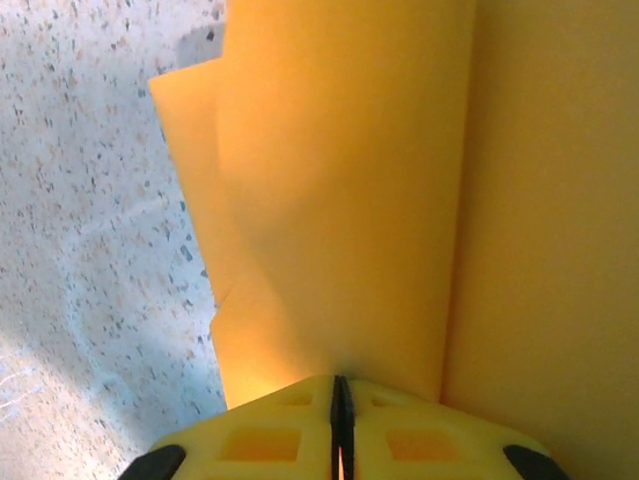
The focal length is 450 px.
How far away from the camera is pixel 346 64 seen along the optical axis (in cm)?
7.0

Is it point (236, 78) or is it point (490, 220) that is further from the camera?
point (236, 78)

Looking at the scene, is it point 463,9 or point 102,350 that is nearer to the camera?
point 463,9

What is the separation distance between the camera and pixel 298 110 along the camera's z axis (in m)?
0.08

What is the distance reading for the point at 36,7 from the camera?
0.417 feet

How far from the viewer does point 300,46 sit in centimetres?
7.4

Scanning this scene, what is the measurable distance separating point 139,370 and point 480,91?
142 millimetres

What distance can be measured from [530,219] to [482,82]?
0.02 m

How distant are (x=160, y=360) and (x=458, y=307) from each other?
0.10 metres

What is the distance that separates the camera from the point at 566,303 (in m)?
0.06

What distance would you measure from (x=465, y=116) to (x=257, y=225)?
0.05 m

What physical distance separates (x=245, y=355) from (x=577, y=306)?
0.08 meters

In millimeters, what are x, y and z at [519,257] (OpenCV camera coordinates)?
(28, 3, 63)

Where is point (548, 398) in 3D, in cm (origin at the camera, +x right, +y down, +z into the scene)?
(3.4, 2.4, 6.7)

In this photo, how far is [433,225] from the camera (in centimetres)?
7.1

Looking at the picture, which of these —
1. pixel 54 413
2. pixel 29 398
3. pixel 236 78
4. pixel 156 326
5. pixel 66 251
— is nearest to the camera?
pixel 236 78

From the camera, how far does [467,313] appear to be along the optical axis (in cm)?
7.2

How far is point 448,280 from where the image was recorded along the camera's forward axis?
7.3cm

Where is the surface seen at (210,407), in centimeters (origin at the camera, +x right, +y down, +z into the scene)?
(-3.2, 4.8, 13.3)

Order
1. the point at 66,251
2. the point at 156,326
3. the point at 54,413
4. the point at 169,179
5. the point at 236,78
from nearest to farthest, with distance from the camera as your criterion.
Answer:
the point at 236,78 < the point at 169,179 < the point at 156,326 < the point at 66,251 < the point at 54,413

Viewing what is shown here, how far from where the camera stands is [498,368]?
7.1 centimetres

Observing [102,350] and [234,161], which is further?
[102,350]

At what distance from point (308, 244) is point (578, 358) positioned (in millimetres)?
48
